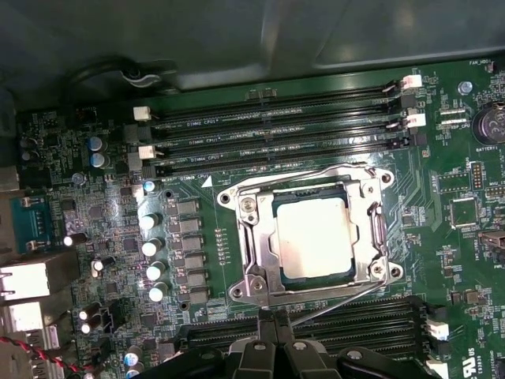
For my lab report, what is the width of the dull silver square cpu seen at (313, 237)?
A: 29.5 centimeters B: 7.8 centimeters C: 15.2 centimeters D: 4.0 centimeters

D

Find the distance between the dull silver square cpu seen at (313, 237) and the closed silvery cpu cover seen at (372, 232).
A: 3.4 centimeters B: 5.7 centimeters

A

